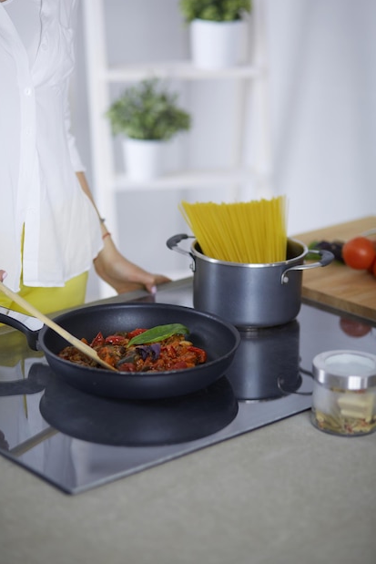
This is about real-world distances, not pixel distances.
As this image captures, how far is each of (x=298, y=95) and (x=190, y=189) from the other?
0.96 metres

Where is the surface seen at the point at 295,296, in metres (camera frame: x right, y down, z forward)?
(0.19, 0.03, 1.40)

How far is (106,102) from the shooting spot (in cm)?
342

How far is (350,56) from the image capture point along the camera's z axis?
3.15 metres

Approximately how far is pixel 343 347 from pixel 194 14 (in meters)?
2.32

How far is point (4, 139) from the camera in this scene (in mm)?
1498

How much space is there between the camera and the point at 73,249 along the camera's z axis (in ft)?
5.46

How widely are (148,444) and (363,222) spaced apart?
4.32 feet

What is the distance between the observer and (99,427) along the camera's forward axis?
3.44 ft

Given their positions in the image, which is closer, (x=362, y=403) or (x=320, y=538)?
(x=320, y=538)

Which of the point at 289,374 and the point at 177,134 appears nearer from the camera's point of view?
the point at 289,374

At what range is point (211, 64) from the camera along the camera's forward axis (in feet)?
11.0

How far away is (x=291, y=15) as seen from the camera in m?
3.42

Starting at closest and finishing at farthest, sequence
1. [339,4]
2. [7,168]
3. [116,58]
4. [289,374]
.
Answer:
[289,374] < [7,168] < [339,4] < [116,58]

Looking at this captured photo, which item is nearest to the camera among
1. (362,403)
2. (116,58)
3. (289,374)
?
(362,403)

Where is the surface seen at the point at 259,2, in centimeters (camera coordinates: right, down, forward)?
(30, -118, 338)

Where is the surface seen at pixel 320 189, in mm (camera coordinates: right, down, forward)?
(572, -400, 3449)

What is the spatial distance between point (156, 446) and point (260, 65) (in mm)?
2732

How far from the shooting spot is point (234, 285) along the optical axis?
1.35 meters

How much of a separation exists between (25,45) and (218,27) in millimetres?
1878

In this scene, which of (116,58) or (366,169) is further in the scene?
(116,58)

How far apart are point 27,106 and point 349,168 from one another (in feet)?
6.60

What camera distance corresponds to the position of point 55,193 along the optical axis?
160cm
